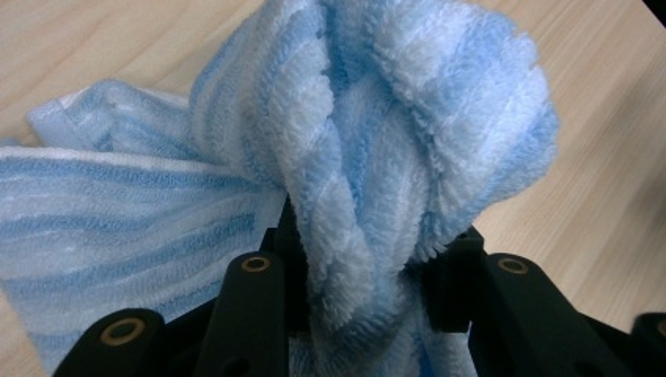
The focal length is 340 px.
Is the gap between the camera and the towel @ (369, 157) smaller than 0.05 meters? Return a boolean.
False
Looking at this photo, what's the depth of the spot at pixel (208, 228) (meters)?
0.131
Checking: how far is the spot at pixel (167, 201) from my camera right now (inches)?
5.2
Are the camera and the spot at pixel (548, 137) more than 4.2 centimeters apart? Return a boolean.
True
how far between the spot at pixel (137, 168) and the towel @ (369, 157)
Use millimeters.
96
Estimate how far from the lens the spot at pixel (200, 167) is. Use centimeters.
13.4
